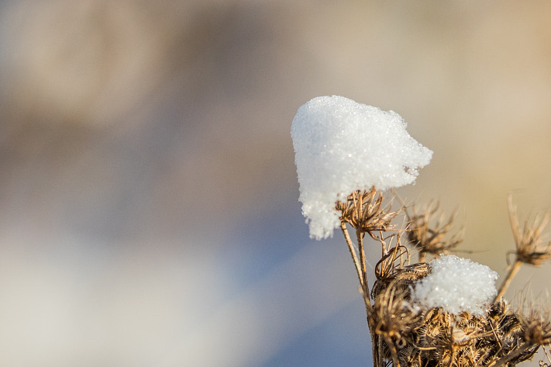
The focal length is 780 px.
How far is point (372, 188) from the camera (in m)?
0.12
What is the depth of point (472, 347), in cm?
11.4
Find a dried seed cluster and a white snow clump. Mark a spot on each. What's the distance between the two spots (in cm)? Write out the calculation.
Dried seed cluster: pixel (466, 344), depth ≈ 11.2 cm
White snow clump: pixel (349, 155), depth ≈ 11.7 cm
Difference in the image plane ≈ 3.2 cm
Depth difference = 11.7 - 11.2 = 0.5 cm
Total distance = √(difference in the image plane² + depth difference²) = √(3.2² + 0.5²) = 3.2 cm
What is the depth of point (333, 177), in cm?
11.6
